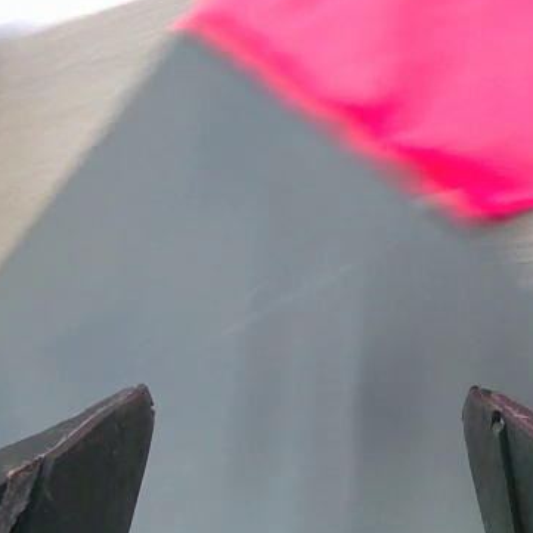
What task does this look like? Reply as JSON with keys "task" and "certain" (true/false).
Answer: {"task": "handling a cloth on a flat grey surface", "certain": false}
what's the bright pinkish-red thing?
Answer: a piece of cloth
Report the distance the red cloth at (479, 70) lies ahead of the fingertips along the gripper's heading.
Answer: Estimated 215 millimetres.
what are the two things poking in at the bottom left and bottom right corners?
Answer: They're the gripper's two jaws.
Please report the left/right offset of the red cloth at (479, 70) from the gripper.
Answer: It comes to 85 millimetres right.
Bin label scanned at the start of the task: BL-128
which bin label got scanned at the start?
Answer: BL-128
